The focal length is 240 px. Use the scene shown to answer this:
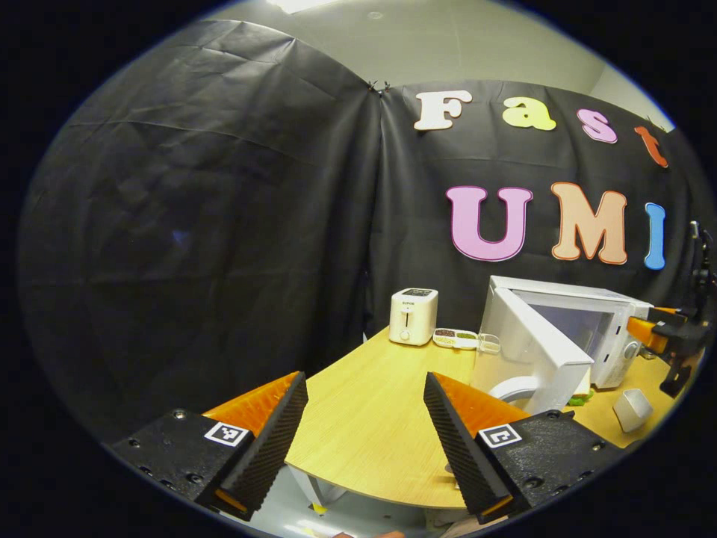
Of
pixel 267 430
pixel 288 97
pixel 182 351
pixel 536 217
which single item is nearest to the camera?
pixel 267 430

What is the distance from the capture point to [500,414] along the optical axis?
2.86 inches

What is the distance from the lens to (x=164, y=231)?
0.34 m

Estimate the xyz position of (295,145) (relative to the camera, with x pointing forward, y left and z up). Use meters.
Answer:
(0.579, 0.182, 0.398)

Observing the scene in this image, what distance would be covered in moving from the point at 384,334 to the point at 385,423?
42.9cm

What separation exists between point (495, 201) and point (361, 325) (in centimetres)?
74.7

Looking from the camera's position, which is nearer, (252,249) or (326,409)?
(326,409)

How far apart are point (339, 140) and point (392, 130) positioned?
14.02 inches

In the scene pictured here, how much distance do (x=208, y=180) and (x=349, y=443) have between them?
23.39 inches

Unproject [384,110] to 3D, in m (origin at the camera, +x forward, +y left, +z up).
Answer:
(0.942, -0.119, 0.901)

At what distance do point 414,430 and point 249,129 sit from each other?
2.536 feet

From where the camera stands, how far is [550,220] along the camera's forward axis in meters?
0.58

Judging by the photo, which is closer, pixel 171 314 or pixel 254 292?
pixel 171 314

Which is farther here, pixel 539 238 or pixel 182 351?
pixel 539 238

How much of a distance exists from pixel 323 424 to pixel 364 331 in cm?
69.2

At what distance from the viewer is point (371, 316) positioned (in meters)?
0.95

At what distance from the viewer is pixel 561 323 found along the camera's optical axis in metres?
0.34

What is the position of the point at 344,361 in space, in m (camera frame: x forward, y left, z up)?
(0.520, 0.034, -0.244)

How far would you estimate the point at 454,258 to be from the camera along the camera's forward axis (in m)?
0.80

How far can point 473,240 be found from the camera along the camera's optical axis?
0.75 m

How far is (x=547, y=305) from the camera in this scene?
0.36 metres

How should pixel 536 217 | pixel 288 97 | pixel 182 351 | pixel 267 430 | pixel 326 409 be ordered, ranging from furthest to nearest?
1. pixel 536 217
2. pixel 288 97
3. pixel 182 351
4. pixel 326 409
5. pixel 267 430

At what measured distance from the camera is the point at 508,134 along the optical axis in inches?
25.10
